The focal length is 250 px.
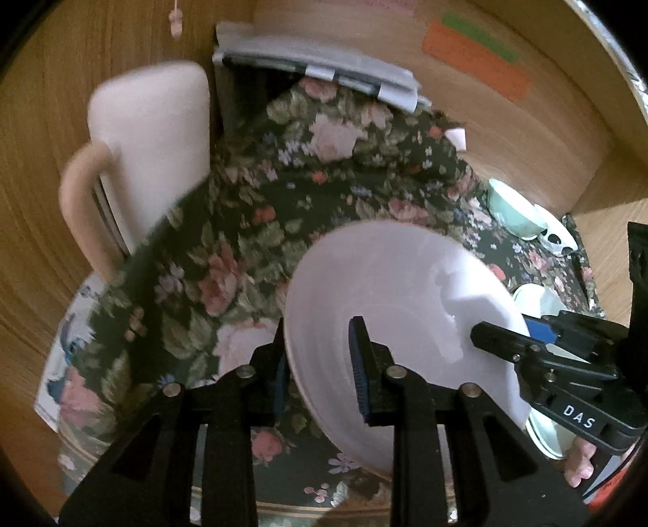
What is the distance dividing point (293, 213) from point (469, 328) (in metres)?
0.18

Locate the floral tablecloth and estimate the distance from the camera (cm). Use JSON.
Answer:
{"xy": [251, 211], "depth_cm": 22.5}

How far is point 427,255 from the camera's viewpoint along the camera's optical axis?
16.0 cm

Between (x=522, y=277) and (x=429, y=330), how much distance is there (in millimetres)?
235

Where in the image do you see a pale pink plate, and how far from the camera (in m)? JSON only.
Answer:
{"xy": [389, 300], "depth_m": 0.152}

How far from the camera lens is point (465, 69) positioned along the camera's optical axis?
0.850 feet

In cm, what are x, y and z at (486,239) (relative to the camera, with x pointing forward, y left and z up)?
(29.4, -22.8, 3.0)

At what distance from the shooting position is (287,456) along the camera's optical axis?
0.11m

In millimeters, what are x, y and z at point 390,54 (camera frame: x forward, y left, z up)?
(270, -100, 312)

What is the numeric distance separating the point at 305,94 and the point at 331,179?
105 mm

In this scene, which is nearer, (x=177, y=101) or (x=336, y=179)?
(x=177, y=101)

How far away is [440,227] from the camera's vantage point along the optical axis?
281 millimetres

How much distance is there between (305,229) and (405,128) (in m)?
0.17

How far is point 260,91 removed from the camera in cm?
27.4

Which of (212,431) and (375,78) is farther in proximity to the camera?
(375,78)

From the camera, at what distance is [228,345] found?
139 mm

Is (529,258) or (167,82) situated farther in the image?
(529,258)

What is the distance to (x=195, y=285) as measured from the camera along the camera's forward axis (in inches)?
6.05

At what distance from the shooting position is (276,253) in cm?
19.3
